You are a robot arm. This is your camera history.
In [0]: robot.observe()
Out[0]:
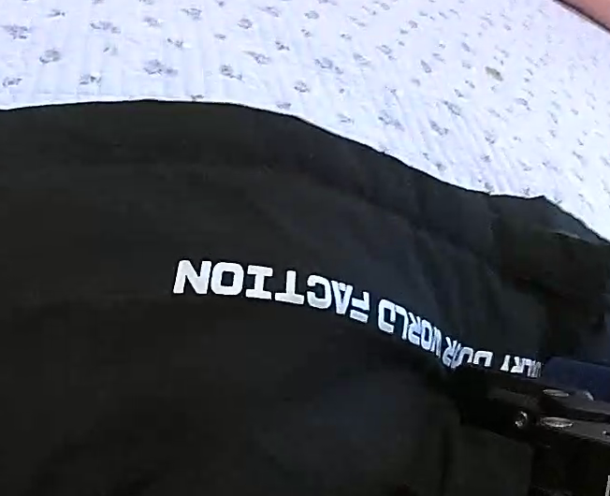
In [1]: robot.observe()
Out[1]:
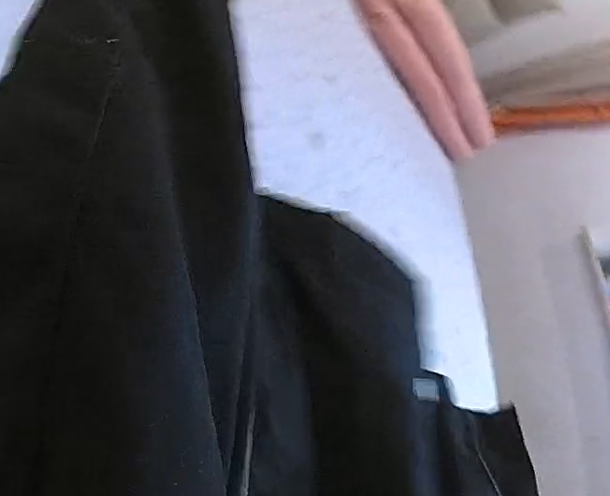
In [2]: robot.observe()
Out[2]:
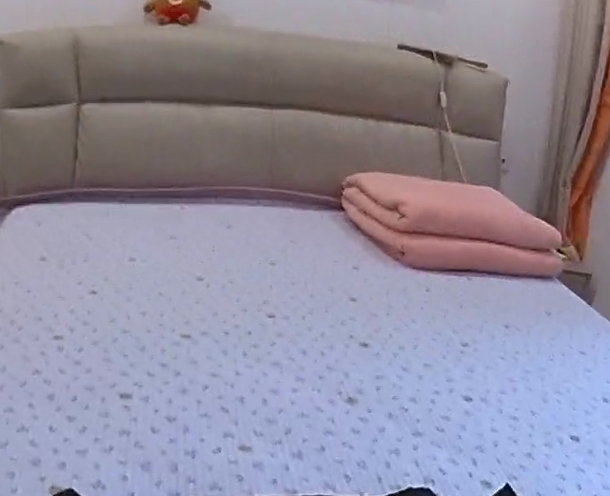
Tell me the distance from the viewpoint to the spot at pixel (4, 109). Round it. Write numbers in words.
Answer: Seventy-two inches.
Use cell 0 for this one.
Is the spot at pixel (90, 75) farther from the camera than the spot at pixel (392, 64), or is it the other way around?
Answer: The spot at pixel (392, 64).
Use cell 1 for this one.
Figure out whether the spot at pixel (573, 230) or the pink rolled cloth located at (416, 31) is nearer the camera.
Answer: The pink rolled cloth located at (416, 31).
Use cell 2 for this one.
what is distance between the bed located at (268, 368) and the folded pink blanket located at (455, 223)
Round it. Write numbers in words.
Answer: Thirty-seven inches.
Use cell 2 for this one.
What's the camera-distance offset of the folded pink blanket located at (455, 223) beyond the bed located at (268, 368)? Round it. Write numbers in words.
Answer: Twenty-nine inches.
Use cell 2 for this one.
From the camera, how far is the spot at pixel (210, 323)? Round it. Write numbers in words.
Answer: Forty-five inches.
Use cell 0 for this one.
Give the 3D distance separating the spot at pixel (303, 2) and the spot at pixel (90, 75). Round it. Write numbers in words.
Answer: Ten inches.
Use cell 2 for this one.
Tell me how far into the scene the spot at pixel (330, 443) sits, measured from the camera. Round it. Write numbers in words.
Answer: Thirty-two inches.
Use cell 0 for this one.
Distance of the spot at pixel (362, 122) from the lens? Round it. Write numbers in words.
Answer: Fifteen inches.
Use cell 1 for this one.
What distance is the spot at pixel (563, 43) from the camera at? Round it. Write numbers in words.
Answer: Eighty-nine inches.
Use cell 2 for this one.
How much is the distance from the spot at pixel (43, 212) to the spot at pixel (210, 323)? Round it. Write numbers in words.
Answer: Thirty-seven inches.
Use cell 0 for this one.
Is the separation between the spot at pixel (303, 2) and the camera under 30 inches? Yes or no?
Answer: Yes.
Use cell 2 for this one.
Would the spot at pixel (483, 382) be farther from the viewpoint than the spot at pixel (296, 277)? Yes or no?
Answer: No.
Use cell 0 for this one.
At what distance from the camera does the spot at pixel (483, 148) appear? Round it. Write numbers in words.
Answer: Eighteen inches.
